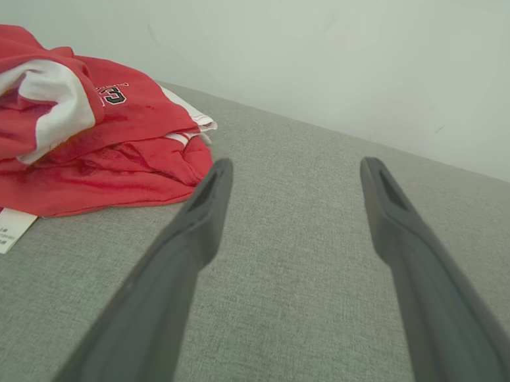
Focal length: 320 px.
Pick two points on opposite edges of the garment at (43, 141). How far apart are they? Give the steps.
True span ≈ 11.7 cm
Edge pixels: (43, 48), (43, 215)
Apparent span = 215 - 48 = 167 px
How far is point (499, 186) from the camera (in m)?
0.471
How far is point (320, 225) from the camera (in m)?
0.288
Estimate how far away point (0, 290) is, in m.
0.186
